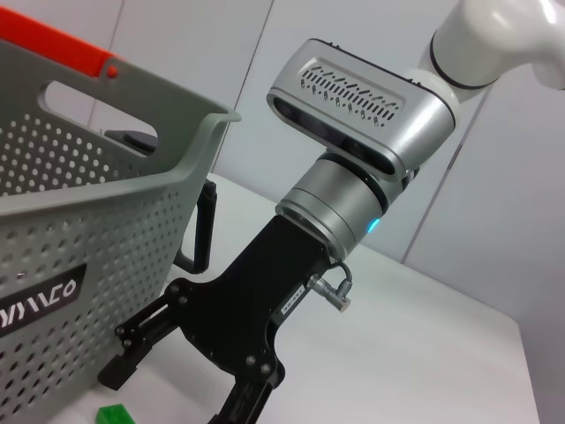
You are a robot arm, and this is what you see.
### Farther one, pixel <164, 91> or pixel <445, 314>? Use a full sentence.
Of pixel <164, 91> and pixel <445, 314>, the more remote from the camera is pixel <445, 314>.

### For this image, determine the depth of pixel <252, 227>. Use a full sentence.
The estimated depth of pixel <252, 227> from the camera is 78.2 cm.

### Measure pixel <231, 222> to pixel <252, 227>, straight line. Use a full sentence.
A straight line from pixel <231, 222> to pixel <252, 227> would be 3.4 cm long.

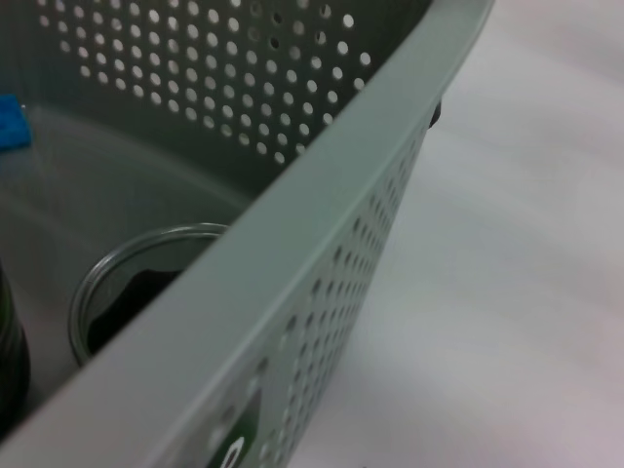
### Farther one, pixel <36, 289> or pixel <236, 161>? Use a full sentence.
Of pixel <36, 289> and pixel <236, 161>, the more remote from the camera is pixel <236, 161>.

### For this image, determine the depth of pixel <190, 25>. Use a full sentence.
The estimated depth of pixel <190, 25> from the camera is 25.6 cm.

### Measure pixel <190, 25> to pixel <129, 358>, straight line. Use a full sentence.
A straight line from pixel <190, 25> to pixel <129, 358> would be 23.1 cm long.

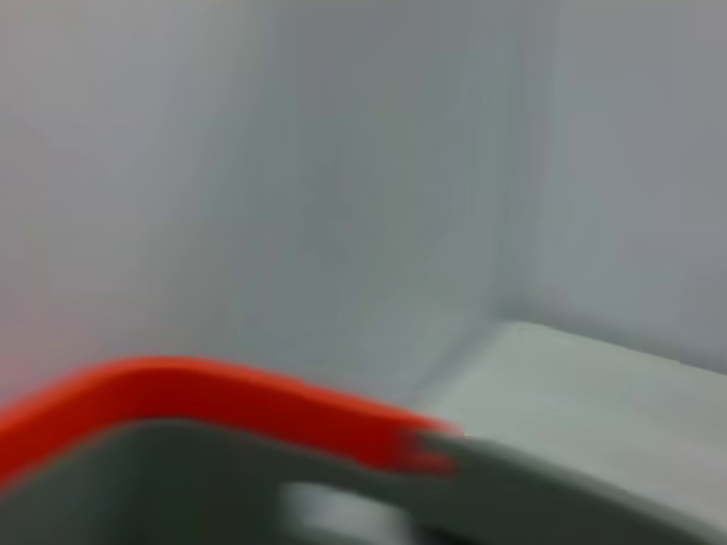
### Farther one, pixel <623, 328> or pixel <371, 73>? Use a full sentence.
Of pixel <623, 328> and pixel <371, 73>, the more remote from the camera is pixel <623, 328>.

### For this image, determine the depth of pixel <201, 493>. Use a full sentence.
The estimated depth of pixel <201, 493> from the camera is 40.7 cm.

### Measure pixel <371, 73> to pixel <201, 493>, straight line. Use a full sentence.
A straight line from pixel <371, 73> to pixel <201, 493> would be 29.7 cm long.

